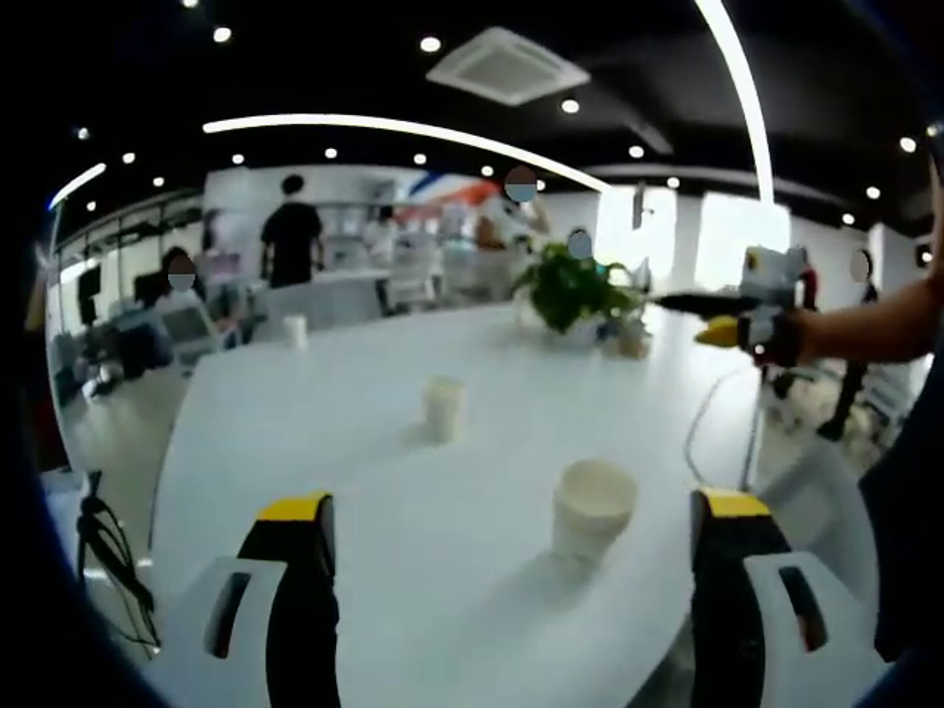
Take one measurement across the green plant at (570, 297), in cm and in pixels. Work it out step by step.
Physical size ≈ 25.0 cm
Edges: (545, 322), (603, 267)
Size in the image = √((603 − 545)² + (322 − 267)²) = 80 px
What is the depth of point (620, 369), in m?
0.849
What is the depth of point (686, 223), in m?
4.837
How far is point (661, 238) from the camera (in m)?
5.283
